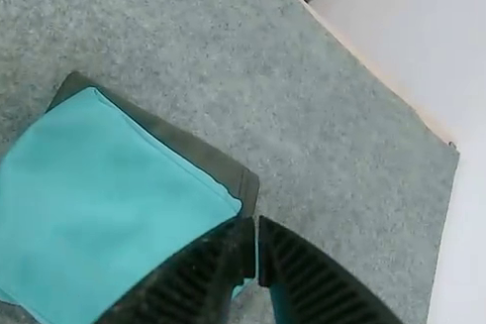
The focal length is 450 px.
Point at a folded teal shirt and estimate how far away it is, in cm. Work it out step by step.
Pixel: (90, 204)
Opposite edges: (26, 310), (156, 139)
Apparent size = √((156 - 26)² + (310 - 139)²) = 215 px
Real size ≈ 13.4 cm
Depth = focal length · real size / apparent size = 450 · 13.4 / 215 = 28.0 cm
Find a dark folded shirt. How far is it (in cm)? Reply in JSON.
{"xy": [204, 154], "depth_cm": 36.2}
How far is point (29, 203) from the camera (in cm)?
26.4
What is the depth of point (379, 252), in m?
0.49
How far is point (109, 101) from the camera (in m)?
0.31
